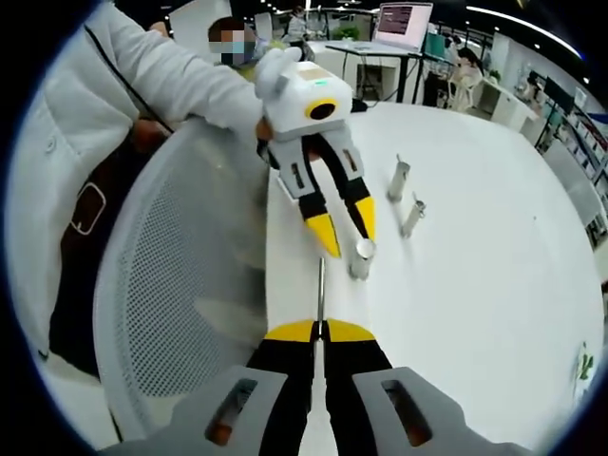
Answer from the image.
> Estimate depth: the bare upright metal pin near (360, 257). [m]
0.179 m
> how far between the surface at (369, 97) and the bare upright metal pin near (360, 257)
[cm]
266.3 cm
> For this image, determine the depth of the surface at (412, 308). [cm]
20.2 cm
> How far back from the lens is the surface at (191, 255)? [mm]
201 mm
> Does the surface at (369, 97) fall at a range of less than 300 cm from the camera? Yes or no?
yes
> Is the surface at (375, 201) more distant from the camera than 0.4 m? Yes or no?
no
